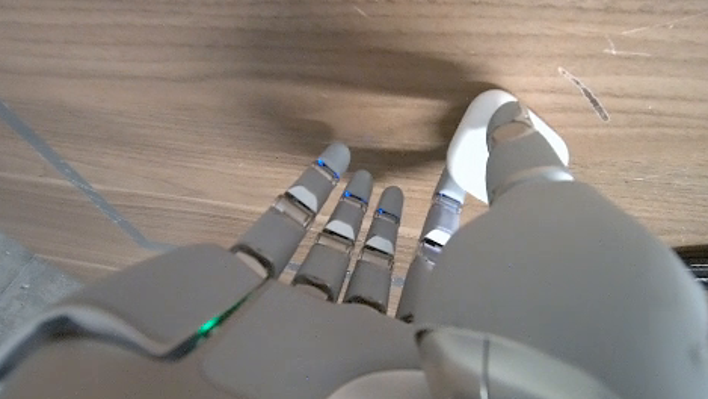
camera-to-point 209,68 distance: 19.1 cm.
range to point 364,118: 18.7 cm.
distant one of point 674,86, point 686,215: Point 686,215.
